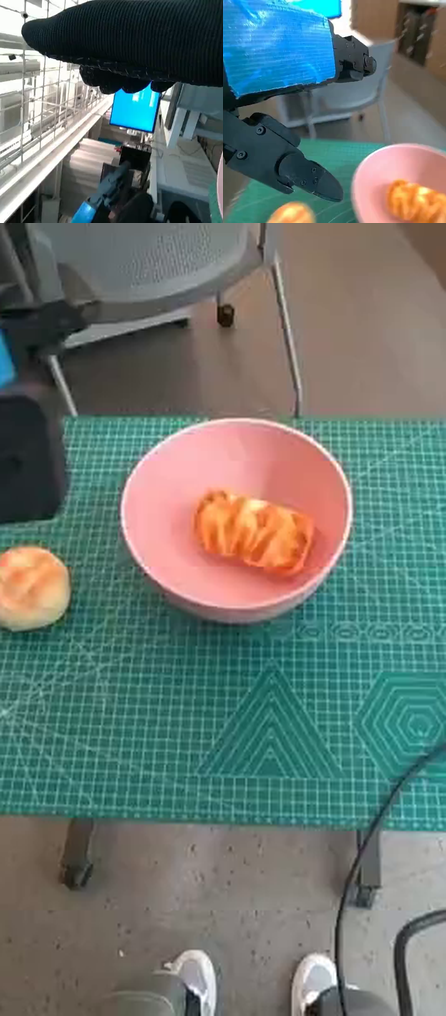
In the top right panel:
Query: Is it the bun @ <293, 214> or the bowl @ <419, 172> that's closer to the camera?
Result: bun
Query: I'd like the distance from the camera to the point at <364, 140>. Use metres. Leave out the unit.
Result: 1.442
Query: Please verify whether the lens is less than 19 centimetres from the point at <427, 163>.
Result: Nope
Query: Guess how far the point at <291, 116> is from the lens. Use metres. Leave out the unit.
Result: 1.585
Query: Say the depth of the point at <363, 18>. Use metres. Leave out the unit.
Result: 3.388
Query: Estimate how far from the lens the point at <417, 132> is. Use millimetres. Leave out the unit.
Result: 1460
